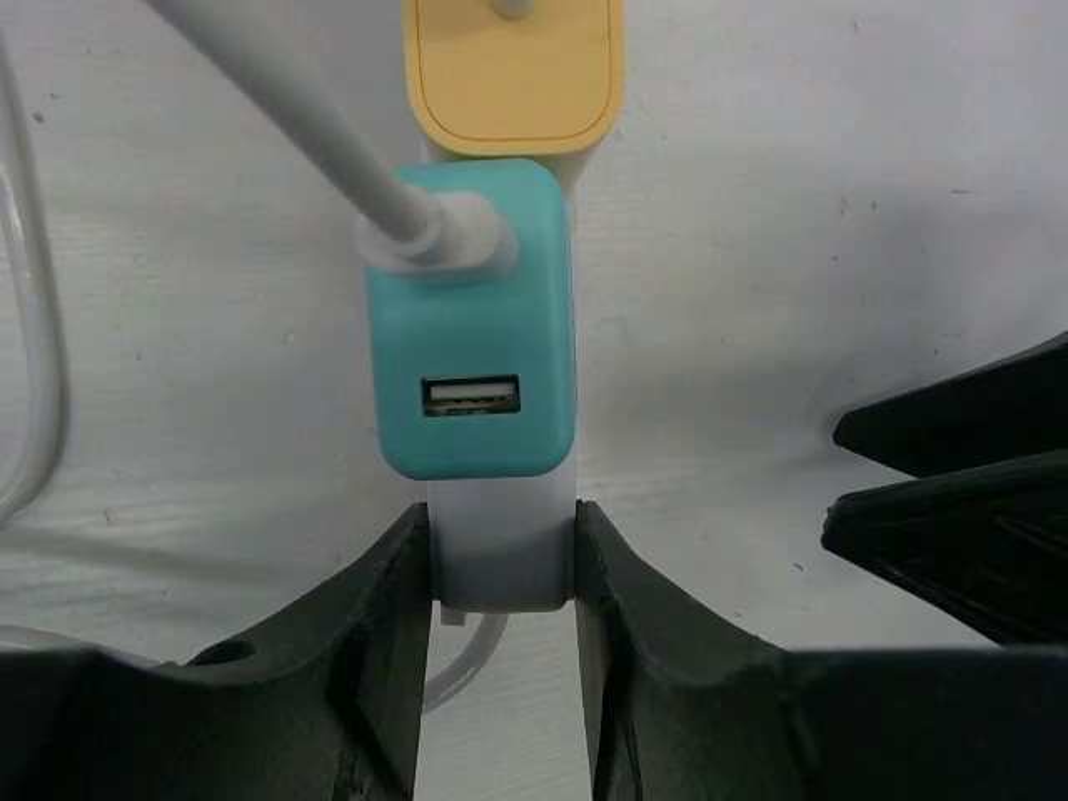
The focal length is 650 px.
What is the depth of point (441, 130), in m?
0.107
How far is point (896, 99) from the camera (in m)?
0.251
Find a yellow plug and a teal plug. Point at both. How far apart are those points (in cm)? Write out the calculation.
Yellow plug: at (528, 87), depth ≈ 10.7 cm
Teal plug: at (473, 357), depth ≈ 10.4 cm
Gap across the image ≈ 4.6 cm
Depth gap = 10.7 - 10.4 = 0.3 cm
Total distance = sqrt(gap across the image^2 + depth gap^2) = sqrt(4.6^2 + 0.3^2) = 4.6 cm
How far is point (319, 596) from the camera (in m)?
0.094
